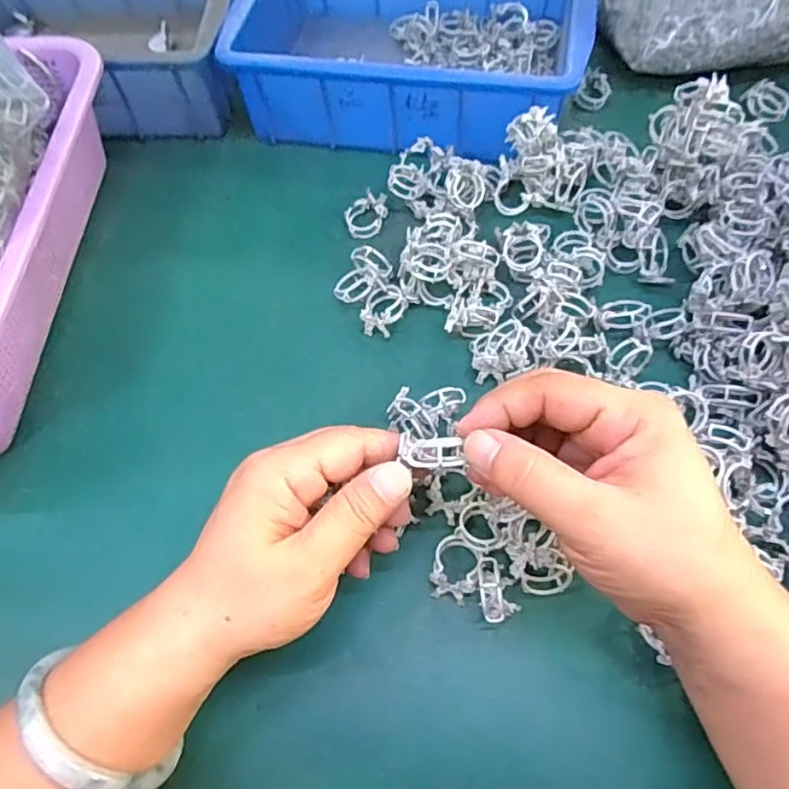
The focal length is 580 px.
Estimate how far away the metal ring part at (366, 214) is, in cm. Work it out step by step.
Edges: (367, 189), (367, 239)
Physical span ≈ 3.5 cm
Span in pixels = 239 - 189 = 50 px
Distance = focal length * physical span / span in pixels = 580 * 3.5 / 50 = 40.6 cm
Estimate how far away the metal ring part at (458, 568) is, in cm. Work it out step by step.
Edges: (454, 534), (439, 597)
Physical span ≈ 3.2 cm
Span in pixels = sqrt((454 - 439)^2 + (597 - 534)^2) = 65 px
Distance = focal length * physical span / span in pixels = 580 * 3.2 / 65 = 28.6 cm
